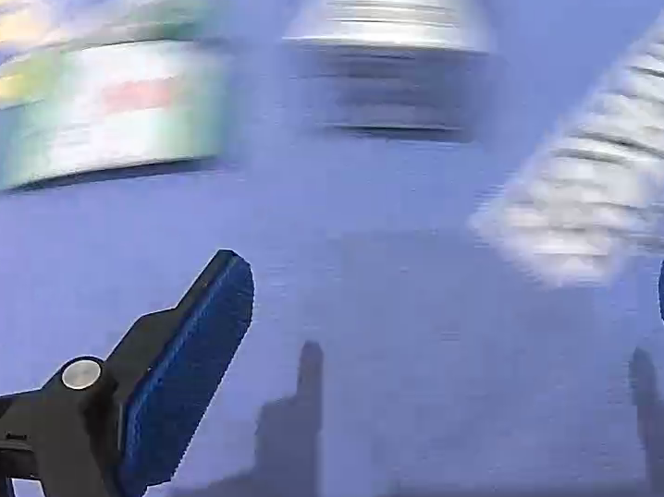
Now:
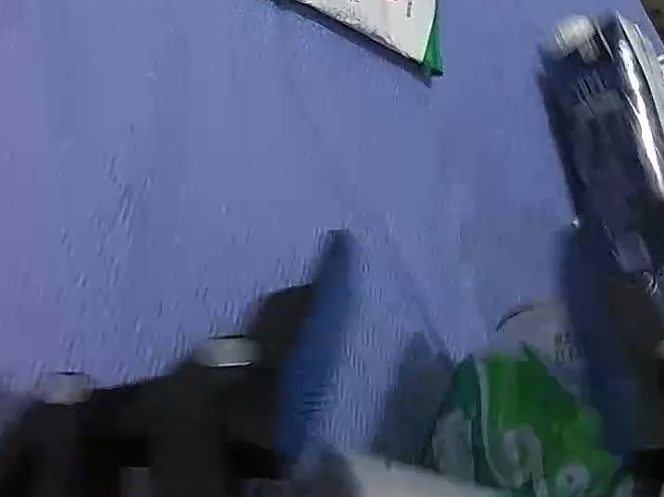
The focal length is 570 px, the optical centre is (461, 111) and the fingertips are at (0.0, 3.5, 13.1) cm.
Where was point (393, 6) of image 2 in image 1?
[162, 114]
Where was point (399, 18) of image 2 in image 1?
[167, 124]
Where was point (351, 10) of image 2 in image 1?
[111, 151]
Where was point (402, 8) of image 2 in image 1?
[172, 110]
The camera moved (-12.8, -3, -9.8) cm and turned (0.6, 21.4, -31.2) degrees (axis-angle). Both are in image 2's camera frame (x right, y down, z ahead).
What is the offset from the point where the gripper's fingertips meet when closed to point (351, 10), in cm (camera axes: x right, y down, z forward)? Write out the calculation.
In image 1: (111, 151)
Lens distortion: too large to triangulate
Estimated depth ≈ 21.8 cm
Right of the camera ≈ -4.3 cm
Down from the camera ≈ -4.0 cm
From the fingertips = (right, down, depth) - fingertips = (-4.3, -4.0, 21.8) - (0.0, 3.5, 13.1) = (-4.3, -7.5, 8.7) cm
Between the fingers? no
